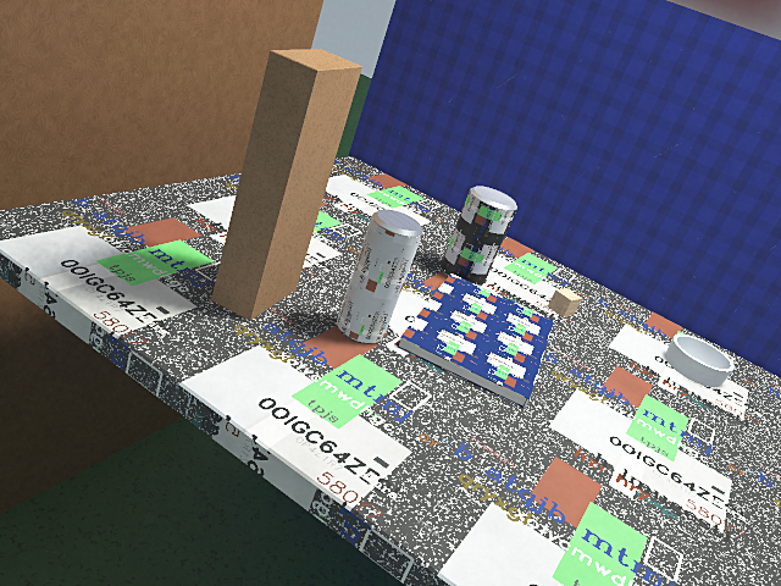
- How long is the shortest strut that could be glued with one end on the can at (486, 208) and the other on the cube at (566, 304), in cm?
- around 9 cm
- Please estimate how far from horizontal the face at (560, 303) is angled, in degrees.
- around 89 deg
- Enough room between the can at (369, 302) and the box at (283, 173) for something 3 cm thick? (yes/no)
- yes
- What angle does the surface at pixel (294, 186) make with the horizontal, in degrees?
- around 90 deg
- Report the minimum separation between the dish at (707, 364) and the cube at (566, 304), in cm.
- around 13 cm
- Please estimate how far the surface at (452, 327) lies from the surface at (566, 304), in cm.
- around 23 cm
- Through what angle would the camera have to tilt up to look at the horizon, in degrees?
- around 26 deg
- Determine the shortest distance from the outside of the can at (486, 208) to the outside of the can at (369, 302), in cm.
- around 20 cm
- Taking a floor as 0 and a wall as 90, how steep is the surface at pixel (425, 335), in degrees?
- around 0 deg
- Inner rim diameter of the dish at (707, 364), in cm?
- around 7 cm
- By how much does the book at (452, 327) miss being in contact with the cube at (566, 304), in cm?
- around 5 cm
